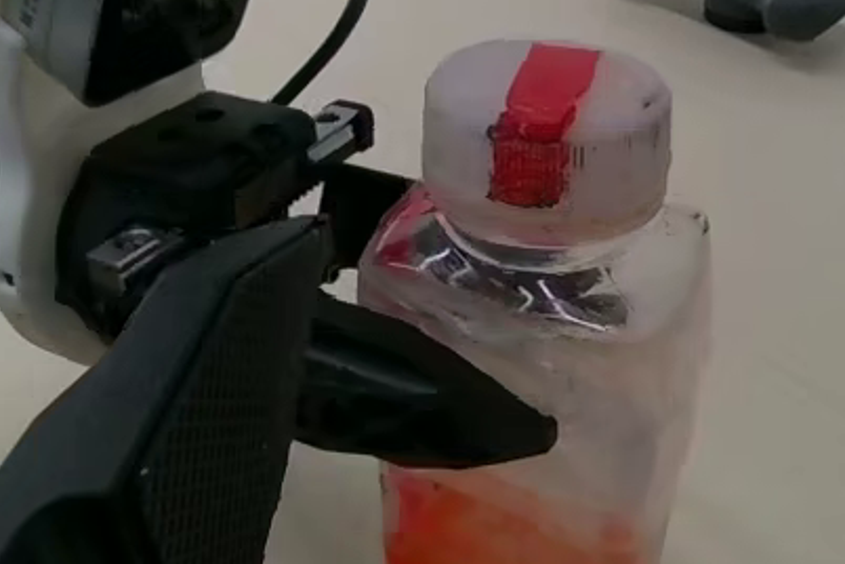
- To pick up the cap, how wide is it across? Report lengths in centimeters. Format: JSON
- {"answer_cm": 3.6}
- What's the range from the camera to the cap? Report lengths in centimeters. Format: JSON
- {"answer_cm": 11.0}
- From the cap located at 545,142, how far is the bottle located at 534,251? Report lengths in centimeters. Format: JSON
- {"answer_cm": 2.0}
